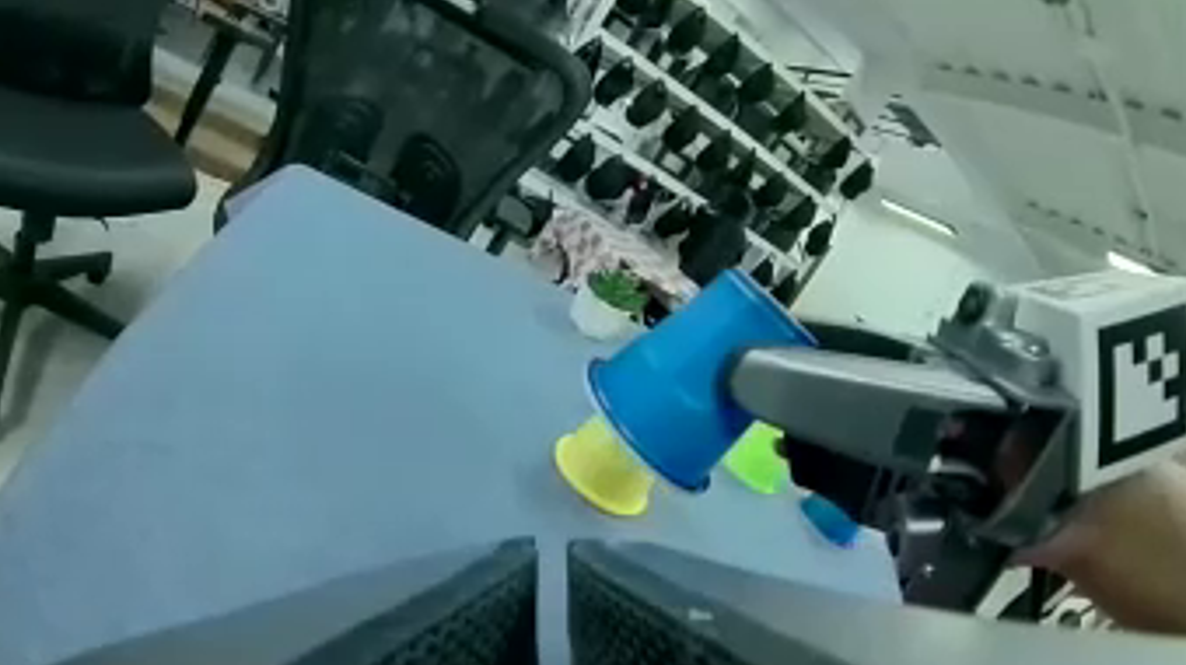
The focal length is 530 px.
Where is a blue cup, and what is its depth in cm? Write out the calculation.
Location: (662, 390)
Edges: (627, 446), (771, 302)
Size in the image = √((771 - 627)² + (446 - 302)²) = 204 px
Physical size ≈ 7.5 cm
Distance from the camera = focal length · physical size / size in the image = 530 · 7.5 / 204 = 19.5 cm
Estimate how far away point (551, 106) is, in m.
0.82
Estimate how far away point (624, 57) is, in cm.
239.6
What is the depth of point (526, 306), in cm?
58.2
